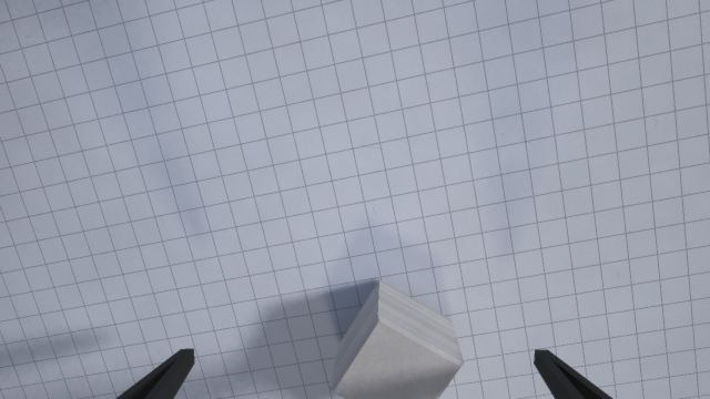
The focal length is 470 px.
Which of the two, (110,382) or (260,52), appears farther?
(110,382)

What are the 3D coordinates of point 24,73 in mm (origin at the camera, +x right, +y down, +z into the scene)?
(-110, -42, 158)

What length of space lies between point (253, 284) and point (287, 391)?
4.4 centimetres

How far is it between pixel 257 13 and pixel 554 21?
91mm

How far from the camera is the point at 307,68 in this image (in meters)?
0.151

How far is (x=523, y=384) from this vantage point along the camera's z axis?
0.169 m

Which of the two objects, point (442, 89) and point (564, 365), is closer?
point (564, 365)

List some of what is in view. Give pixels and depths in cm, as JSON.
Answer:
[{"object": "block", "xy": [396, 350], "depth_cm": 13.8}]

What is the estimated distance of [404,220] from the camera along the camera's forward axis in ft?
0.523

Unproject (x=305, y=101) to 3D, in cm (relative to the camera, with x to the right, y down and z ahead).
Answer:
(-1.6, -3.2, 15.3)

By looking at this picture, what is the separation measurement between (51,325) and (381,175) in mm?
136

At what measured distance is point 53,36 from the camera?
15.4 centimetres

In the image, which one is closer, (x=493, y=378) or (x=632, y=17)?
(x=632, y=17)

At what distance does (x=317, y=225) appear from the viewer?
162mm

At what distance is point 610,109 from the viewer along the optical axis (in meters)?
0.147

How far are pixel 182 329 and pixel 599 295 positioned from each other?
5.82 inches

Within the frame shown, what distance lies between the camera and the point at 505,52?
0.146 m

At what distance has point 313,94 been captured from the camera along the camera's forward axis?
15.3 cm
